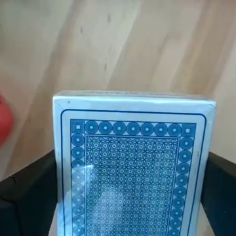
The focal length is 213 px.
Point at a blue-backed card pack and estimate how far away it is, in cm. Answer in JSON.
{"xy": [134, 163], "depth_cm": 8.9}
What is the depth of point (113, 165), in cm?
8.8
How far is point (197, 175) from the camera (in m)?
0.09
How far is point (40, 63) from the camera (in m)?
0.16
